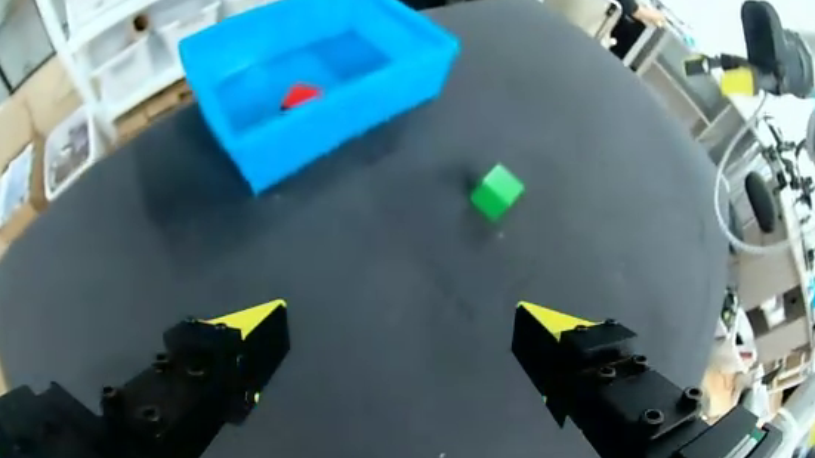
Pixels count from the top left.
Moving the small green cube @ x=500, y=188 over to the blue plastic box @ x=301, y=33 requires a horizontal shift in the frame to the left.
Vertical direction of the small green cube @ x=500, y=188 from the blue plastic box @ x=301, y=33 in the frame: down
